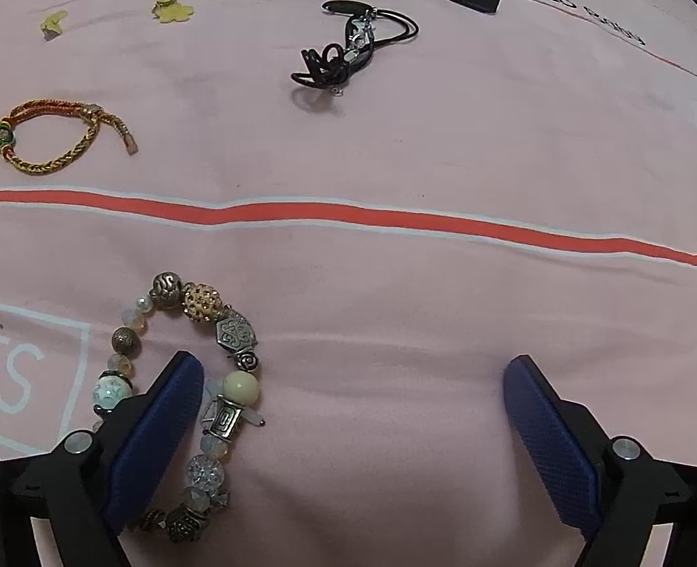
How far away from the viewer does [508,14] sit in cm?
21.4

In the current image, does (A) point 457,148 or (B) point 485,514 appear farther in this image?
(A) point 457,148

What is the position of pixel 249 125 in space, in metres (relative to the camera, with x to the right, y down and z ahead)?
(-0.036, -0.056, 0.133)

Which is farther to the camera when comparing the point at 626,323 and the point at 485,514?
the point at 626,323

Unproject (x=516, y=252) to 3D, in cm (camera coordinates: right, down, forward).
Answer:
(5.5, -1.0, 12.4)

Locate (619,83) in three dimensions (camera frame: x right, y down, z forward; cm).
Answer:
(18.4, -13.3, 20.0)

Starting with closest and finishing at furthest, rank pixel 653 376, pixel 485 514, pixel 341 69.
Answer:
pixel 485 514 < pixel 653 376 < pixel 341 69

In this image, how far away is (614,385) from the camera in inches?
4.28

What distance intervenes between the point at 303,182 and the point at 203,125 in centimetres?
4.6

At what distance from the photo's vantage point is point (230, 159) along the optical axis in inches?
4.96

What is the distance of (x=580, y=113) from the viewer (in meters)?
0.170

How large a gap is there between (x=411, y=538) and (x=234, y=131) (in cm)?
13.9

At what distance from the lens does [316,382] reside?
0.101 metres

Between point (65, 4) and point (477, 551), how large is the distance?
1.194 feet

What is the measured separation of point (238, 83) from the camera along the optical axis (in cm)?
14.3

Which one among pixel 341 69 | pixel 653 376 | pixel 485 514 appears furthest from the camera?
pixel 341 69

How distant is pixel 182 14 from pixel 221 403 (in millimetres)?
197

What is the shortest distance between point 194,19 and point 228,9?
2.0cm

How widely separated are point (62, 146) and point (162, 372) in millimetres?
104

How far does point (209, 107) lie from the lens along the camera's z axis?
0.444 feet

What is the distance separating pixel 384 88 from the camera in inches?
5.94

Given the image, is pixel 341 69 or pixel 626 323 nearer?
pixel 626 323

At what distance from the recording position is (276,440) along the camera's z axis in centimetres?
9.4
